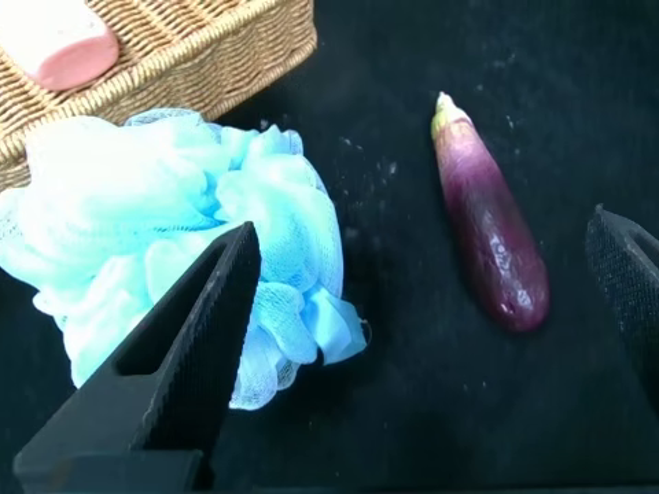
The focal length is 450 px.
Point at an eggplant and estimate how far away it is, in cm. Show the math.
Position in the image: (490, 235)
Edge pixels: (451, 226), (513, 200)
Apparent size = √((513 - 451)² + (226 - 200)²) = 67 px
Physical size ≈ 4.0 cm
Distance from the camera = focal length · physical size / apparent size = 450 · 4.0 / 67 = 26.9 cm
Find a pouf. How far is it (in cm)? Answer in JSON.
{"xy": [175, 254], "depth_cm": 15.5}
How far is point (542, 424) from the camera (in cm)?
25.2
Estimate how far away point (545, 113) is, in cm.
33.4
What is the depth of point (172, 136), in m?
0.172
